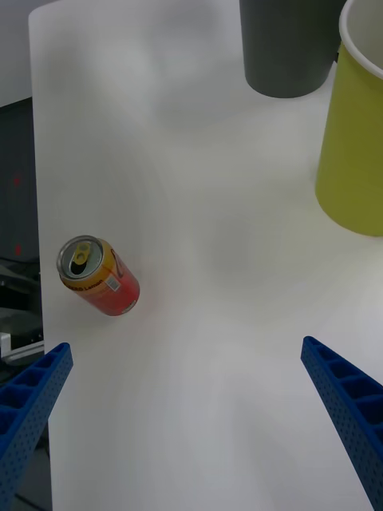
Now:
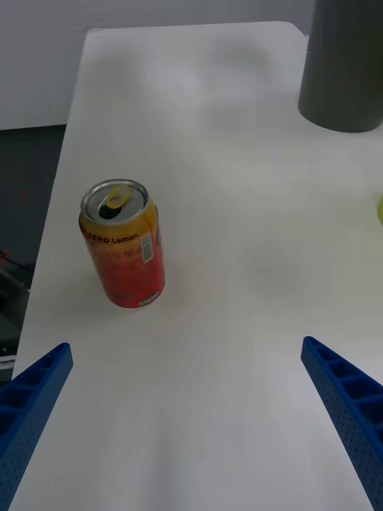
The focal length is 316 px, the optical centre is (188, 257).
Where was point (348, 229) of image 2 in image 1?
[287, 209]
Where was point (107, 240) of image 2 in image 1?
[81, 289]
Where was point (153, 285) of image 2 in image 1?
[128, 298]
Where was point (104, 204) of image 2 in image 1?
[73, 261]
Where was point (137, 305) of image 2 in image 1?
[121, 313]
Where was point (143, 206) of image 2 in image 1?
[101, 257]
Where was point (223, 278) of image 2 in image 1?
[184, 276]
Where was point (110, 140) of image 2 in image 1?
[75, 155]
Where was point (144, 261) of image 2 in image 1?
[114, 290]
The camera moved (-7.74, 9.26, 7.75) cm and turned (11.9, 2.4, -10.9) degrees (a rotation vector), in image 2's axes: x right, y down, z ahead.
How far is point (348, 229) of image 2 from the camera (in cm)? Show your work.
Same point in image 1: (287, 209)
Lens distortion: small
Without the rotation = (287, 209) rotated by (-11.9, -2.4, 10.9) degrees = (273, 293)
Parallax in x = 273 − 348 = -75 px
Pixels from centre = 273 − 188 = 85 px
Depth = (focal length × move right − pixels from centre × move ahead) ÷ parallax = (316 × (-7.74) − 85 × 7.75) ÷ (-75) = (-2445.84 − 658.75) ÷ (-75) = -3104.59 ÷ (-75) = 41.4 cm
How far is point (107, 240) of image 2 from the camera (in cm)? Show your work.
Same point in image 1: (81, 289)
Lens distortion: small
Without the rotation = (81, 289) rotated by (-11.9, -2.4, 10.9) degrees = (51, 335)
Parallax in y = 335 − 240 = 95 px
Pixels from centre = 335 − 257 = 78 px
Depth = (focal length × move down − pixels from centre × move ahead) ÷ parallax = (316 × 9.26 − 78 × 7.75) ÷ 95 = (2926.16 − 604.5) ÷ 95 = 2321.66 ÷ 95 = 24.4 cm
